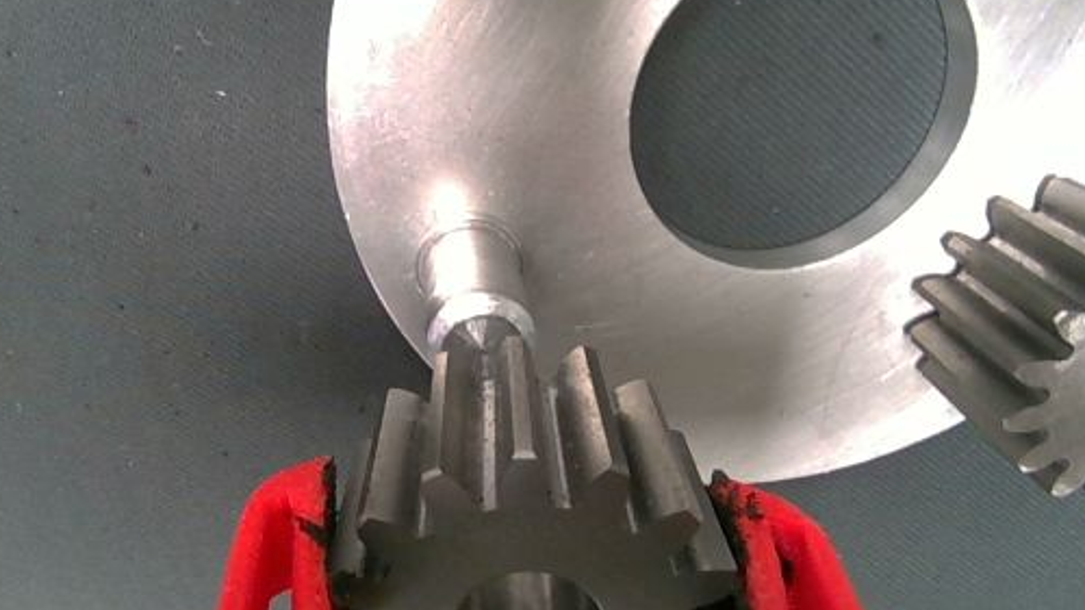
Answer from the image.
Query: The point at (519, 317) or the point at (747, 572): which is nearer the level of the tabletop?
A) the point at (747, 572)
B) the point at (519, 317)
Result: B
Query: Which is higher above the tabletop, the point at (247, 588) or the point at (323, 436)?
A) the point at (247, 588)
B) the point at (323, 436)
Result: A
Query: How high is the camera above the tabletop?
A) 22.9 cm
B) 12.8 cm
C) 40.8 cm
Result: B
